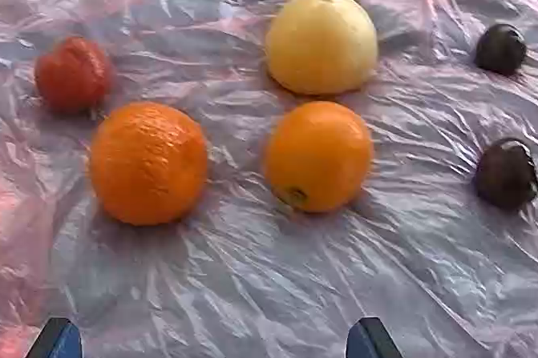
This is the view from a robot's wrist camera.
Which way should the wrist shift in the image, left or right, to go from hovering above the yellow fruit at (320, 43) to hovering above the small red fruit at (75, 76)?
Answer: left
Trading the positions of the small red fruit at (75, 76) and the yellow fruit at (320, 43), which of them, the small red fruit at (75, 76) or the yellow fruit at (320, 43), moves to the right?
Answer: the small red fruit
